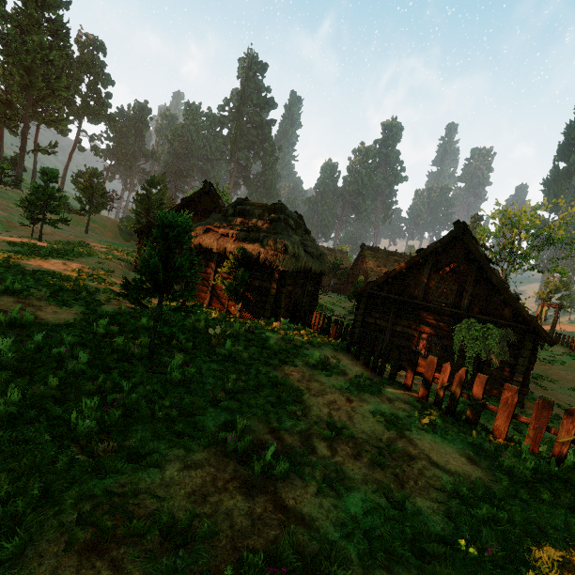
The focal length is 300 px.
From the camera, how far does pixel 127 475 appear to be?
3746 millimetres

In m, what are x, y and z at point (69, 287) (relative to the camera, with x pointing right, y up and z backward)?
(-8.54, -0.02, -11.69)

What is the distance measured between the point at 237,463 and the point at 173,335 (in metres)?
5.81

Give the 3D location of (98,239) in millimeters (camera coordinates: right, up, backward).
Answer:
(-23478, 5983, -37190)

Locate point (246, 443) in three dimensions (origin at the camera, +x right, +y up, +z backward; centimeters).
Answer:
(-64, -246, -468)

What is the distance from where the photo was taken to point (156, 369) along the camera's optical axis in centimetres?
671

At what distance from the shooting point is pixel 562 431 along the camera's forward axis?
6.15 m

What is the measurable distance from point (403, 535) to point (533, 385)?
786 inches

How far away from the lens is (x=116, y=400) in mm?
5044

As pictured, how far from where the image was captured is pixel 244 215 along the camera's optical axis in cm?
1694

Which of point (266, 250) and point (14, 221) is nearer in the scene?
point (266, 250)

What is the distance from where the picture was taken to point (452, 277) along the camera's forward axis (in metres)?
15.6

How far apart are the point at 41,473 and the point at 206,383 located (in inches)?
131

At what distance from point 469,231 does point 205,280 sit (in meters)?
14.4

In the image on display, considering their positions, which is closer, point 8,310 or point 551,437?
point 8,310

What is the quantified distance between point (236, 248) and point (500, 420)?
11.7 m

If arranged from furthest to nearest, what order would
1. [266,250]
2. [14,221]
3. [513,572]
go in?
[14,221] > [266,250] > [513,572]

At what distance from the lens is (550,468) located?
5582 mm

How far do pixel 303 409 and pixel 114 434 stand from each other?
11.2 feet

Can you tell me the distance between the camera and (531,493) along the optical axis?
477 centimetres

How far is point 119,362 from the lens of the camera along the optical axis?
6.63m

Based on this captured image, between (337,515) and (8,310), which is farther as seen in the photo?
(8,310)

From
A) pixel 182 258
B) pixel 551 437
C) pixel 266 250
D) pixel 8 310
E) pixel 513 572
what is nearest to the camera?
pixel 513 572
